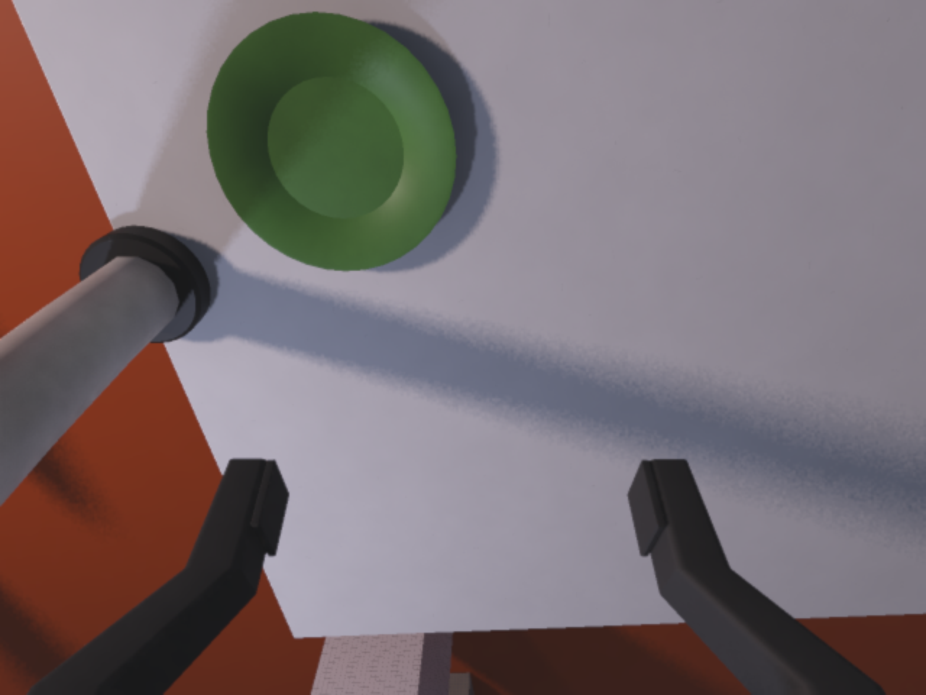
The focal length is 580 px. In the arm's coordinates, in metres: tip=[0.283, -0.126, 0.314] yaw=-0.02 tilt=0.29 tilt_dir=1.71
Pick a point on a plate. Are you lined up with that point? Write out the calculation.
Plate: at (330, 141)
Where the gripper would land: (482, 156)
Error right in the image ≈ -0.101 m
Error up in the image ≈ 0.010 m
Image right, in the arm's axes = (cos(yaw), sin(yaw)) = (cos(-0.02), sin(-0.02)) = (1.000, -0.020)
Image up, in the arm's axes = (-sin(yaw), cos(yaw)) = (0.020, 1.000)
Move = error right × image right + error up × image up = -0.101 × (1.000, -0.020) + 0.010 × (0.020, 1.000) = (-0.101, 0.012) m
Goal = tip + move = (0.283, -0.126) + (-0.101, 0.012) = (0.182, -0.114) m
Distance to move = √((-0.101)² + 0.012²) = 0.102 m
Lined up (within 0.02 m)? 0.102 ≥ 0.02, so no
